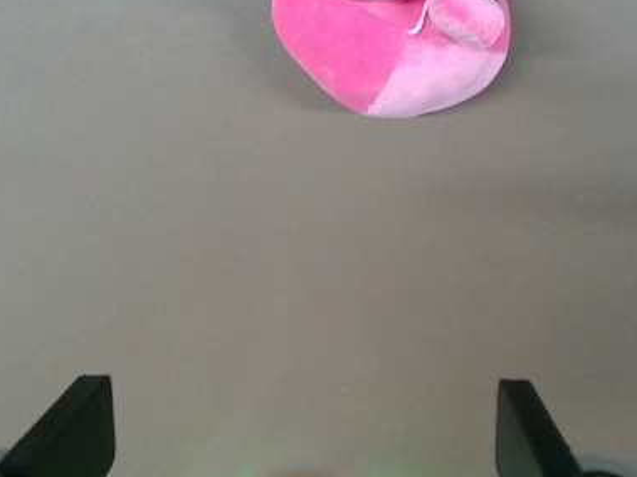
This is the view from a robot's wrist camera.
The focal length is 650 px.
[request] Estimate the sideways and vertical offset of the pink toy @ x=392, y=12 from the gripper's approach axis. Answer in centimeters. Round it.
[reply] Move the gripper 4 cm right and 15 cm up.
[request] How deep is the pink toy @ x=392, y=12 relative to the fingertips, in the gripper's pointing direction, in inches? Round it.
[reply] Something like 11 in.
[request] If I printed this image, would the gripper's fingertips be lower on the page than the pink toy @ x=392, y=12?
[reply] Yes.
